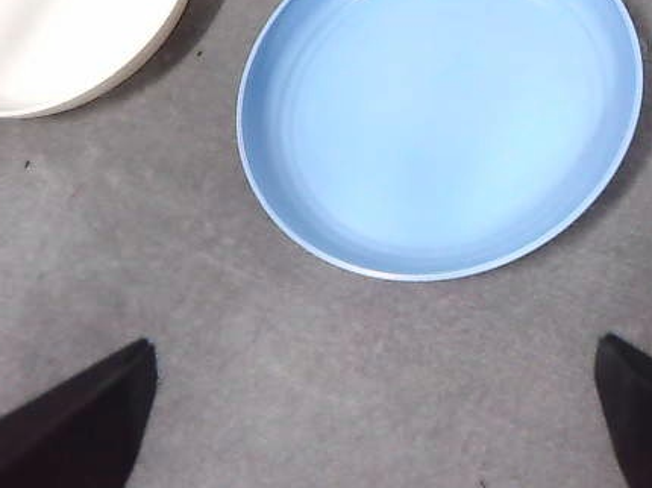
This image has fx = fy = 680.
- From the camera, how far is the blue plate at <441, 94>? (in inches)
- 13.6 inches
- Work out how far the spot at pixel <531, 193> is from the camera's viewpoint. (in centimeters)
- 31.5 centimeters
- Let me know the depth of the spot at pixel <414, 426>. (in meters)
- 0.306 meters
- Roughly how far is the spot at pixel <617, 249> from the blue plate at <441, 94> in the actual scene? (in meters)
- 0.116 meters
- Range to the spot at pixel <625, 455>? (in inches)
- 4.3 inches
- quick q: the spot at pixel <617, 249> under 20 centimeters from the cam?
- no
